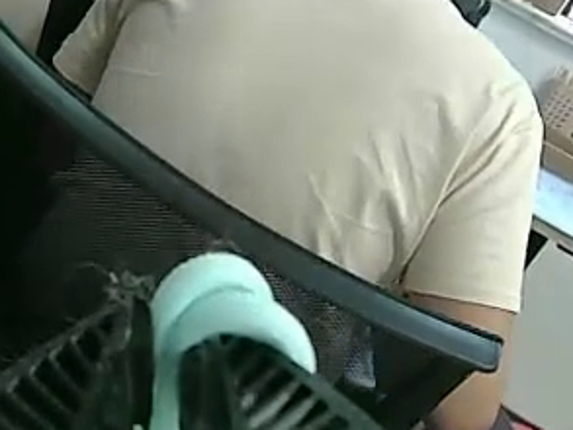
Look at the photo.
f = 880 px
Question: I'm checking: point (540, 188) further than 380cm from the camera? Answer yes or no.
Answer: no

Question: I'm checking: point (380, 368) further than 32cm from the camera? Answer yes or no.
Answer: yes

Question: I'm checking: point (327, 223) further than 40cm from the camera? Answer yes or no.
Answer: yes

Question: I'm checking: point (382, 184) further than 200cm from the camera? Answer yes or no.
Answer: no

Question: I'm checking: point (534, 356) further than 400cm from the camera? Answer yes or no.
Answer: no

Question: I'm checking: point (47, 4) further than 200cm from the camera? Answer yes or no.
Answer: no

